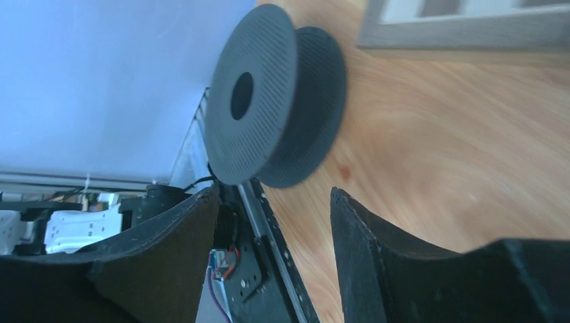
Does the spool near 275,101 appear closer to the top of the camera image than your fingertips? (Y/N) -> Y
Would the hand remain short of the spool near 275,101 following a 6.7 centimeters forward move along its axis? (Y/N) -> Y
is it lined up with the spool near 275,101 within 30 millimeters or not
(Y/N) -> N
